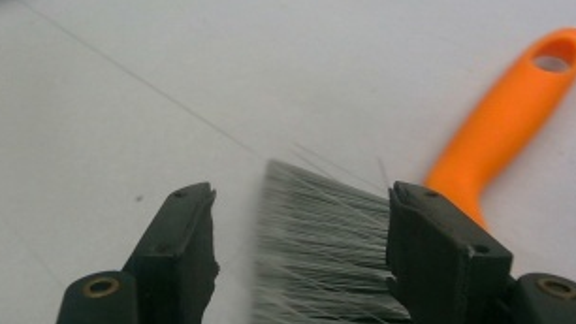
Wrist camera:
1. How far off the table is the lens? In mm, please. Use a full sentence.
The camera is 144 mm above the table.
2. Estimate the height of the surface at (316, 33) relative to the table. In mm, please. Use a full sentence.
The surface at (316, 33) is 0 mm above the table.
